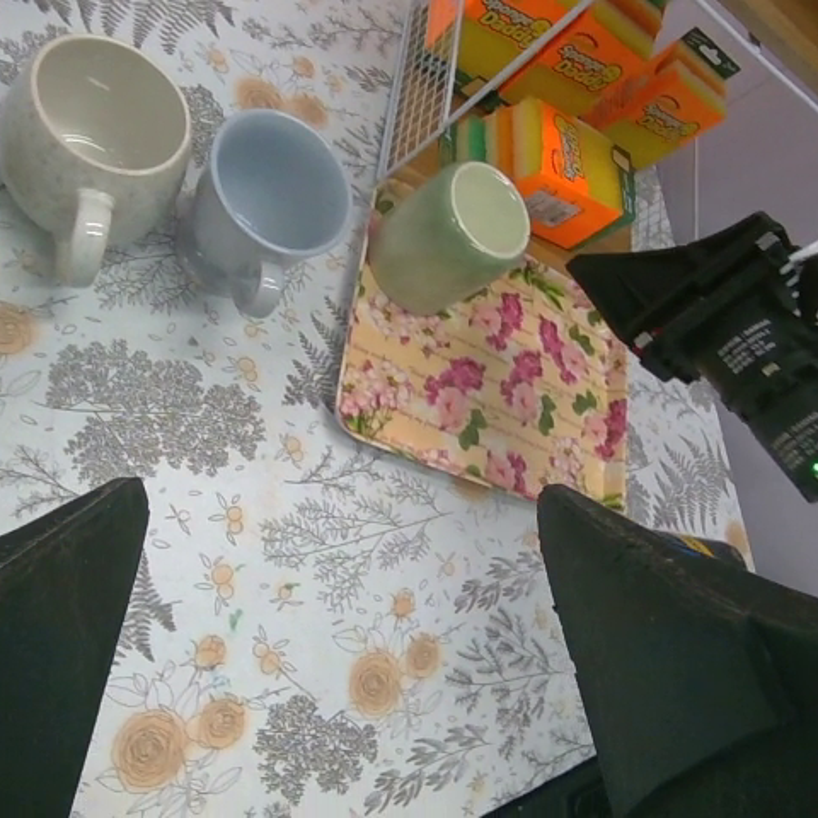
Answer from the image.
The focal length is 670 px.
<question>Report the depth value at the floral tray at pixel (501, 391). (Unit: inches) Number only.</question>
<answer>21.4</answer>
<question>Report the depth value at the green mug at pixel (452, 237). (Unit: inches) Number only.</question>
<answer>17.2</answer>
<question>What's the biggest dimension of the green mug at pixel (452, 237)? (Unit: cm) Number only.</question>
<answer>11.6</answer>
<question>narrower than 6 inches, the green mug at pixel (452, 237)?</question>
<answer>Yes</answer>
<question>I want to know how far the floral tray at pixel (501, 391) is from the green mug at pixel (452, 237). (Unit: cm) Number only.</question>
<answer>15.5</answer>
